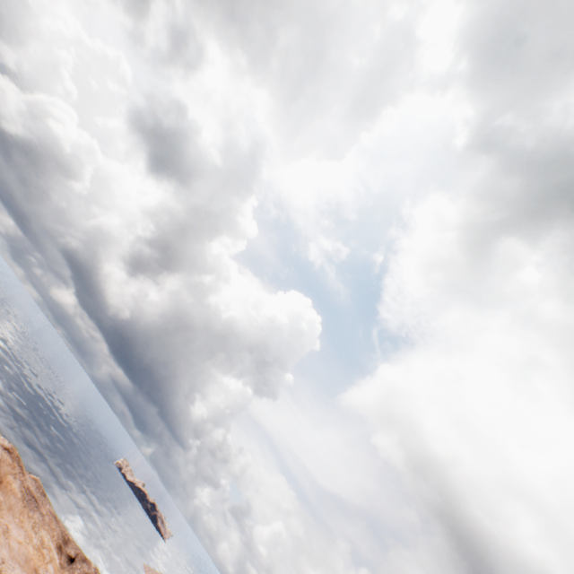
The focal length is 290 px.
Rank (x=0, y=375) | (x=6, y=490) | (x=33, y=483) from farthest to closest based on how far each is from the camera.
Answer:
(x=0, y=375) > (x=33, y=483) > (x=6, y=490)

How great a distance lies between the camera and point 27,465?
60750 mm

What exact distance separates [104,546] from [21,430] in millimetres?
35547

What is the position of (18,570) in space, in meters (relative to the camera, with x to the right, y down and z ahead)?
(-20.24, 21.39, 21.62)

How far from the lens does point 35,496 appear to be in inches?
1172

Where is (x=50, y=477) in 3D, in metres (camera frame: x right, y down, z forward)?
(-55.48, 44.74, 67.38)

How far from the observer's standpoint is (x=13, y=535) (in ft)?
75.9

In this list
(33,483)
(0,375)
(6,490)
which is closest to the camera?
(6,490)

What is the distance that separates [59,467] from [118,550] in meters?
28.2

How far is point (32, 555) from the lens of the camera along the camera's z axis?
24.2 metres

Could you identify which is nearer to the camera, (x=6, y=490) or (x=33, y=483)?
(x=6, y=490)

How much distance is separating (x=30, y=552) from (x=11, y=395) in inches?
2886

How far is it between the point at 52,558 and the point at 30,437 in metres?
60.8

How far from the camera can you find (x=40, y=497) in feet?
106

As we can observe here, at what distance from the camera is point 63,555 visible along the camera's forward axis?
3297cm

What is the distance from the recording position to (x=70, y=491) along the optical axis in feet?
239

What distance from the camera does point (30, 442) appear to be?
227 feet

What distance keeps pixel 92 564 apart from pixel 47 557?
53.3 ft

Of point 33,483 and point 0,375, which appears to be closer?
point 33,483

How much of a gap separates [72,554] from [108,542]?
56.9 m

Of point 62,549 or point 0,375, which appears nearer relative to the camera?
point 62,549

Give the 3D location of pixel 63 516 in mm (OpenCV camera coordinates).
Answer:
(-47902, 49054, 61438)

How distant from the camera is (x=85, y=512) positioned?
73688 mm
